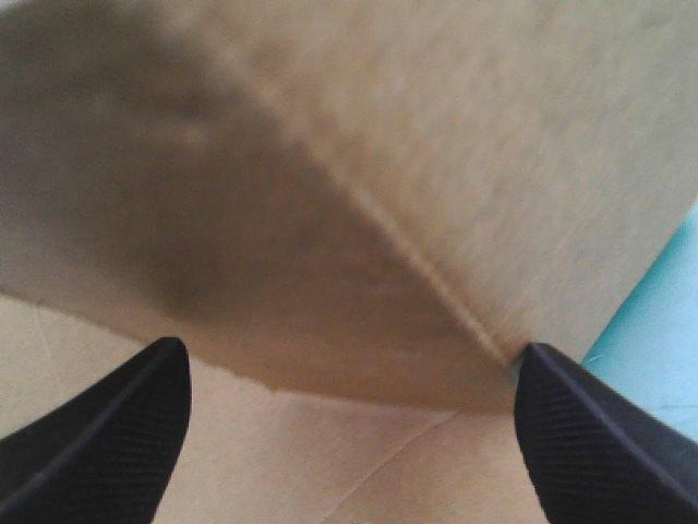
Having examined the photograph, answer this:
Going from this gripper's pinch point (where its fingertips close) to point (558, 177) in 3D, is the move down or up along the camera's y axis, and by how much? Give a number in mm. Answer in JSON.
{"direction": "up", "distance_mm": 44}

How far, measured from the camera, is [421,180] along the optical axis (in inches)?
3.18

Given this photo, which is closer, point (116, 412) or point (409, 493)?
point (116, 412)

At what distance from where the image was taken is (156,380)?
0.102 meters

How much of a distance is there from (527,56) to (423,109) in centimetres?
2.1

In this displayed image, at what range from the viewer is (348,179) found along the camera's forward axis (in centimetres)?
7.2

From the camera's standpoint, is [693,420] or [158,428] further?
[693,420]

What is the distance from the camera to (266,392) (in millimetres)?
233

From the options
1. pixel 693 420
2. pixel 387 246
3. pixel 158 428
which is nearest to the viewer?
pixel 387 246

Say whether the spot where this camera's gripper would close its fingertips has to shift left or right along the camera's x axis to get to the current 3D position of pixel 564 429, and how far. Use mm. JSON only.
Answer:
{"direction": "right", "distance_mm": 38}

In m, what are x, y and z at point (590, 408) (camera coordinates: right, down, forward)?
(0.041, 0.029, 0.091)

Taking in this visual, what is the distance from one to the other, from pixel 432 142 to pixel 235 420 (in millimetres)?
190

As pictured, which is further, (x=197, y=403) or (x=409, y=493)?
(x=197, y=403)

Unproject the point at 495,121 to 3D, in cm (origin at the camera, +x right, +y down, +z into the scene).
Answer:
(2.4, -1.8, 8.6)

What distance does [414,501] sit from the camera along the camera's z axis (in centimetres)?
19.3

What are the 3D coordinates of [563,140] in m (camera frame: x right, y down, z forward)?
(0.041, -0.018, 0.102)

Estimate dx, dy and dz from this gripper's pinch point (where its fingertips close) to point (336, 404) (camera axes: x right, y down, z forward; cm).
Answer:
(-0.6, 3.6, 9.6)

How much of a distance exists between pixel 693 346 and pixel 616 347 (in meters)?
0.023

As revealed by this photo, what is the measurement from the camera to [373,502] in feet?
0.650

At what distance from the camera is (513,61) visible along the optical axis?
0.269 feet

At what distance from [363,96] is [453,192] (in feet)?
0.086

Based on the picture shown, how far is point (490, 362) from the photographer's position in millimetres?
125

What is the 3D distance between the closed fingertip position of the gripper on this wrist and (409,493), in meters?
0.096

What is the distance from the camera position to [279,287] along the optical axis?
4.12 inches

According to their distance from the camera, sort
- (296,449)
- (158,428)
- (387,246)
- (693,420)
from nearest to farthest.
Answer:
(387,246) < (158,428) < (693,420) < (296,449)

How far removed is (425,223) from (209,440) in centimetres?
18.9

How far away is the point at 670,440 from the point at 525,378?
3.6 cm
